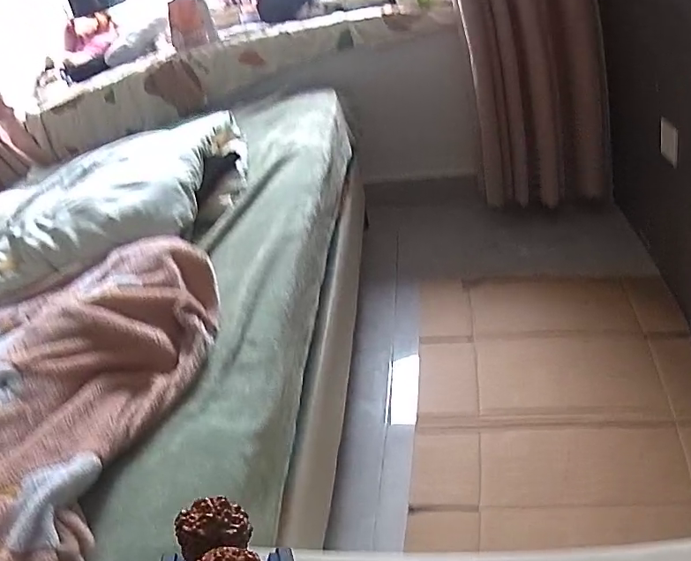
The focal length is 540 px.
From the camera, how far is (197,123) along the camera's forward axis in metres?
1.071

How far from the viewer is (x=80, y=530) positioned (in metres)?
0.396

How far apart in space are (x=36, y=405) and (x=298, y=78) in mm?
1407

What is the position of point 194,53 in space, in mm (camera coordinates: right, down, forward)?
(-438, -768, 1630)

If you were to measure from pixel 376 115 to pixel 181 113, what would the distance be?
0.632m

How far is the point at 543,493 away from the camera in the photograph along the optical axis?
872 mm

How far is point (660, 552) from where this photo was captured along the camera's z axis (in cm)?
32.5

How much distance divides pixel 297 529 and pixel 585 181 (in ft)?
4.712

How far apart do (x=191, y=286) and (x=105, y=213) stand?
266 millimetres

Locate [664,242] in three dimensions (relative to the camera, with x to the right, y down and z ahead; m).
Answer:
(0.868, -0.161, 1.293)

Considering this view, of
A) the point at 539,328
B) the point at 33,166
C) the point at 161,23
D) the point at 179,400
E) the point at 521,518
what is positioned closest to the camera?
the point at 179,400

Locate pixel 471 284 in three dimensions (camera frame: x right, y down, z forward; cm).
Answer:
(33.4, -0.1, 142.1)

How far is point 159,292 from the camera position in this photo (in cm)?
64.0

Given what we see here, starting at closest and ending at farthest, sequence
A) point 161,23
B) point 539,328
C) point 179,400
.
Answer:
1. point 179,400
2. point 539,328
3. point 161,23

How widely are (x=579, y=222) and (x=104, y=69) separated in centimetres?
192.0

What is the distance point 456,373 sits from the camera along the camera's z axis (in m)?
1.163

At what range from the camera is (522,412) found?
40.83 inches

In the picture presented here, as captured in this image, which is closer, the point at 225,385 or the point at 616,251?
the point at 225,385

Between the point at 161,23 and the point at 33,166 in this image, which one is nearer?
the point at 33,166

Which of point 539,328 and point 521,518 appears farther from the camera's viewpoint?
point 539,328

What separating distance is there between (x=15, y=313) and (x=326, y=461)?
561mm

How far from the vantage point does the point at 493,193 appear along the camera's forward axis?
5.383 ft

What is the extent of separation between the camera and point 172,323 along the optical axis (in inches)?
24.57
